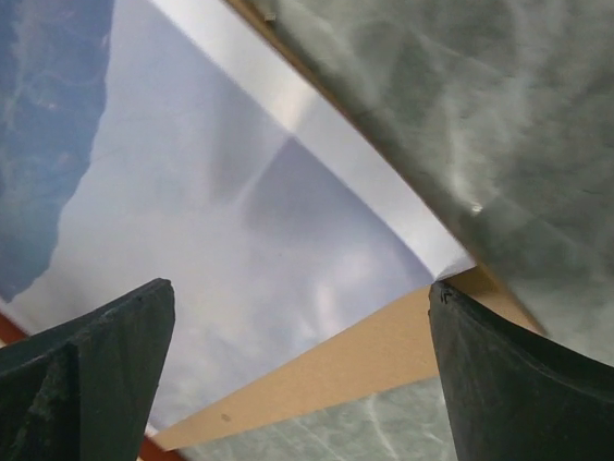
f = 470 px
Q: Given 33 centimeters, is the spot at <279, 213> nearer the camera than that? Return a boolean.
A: true
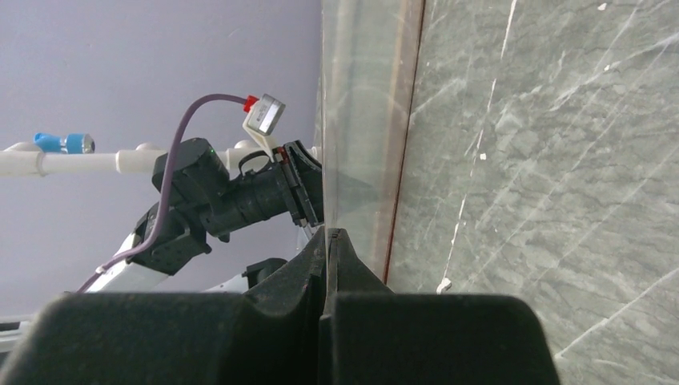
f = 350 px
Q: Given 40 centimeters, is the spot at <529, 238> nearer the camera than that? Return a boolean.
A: true
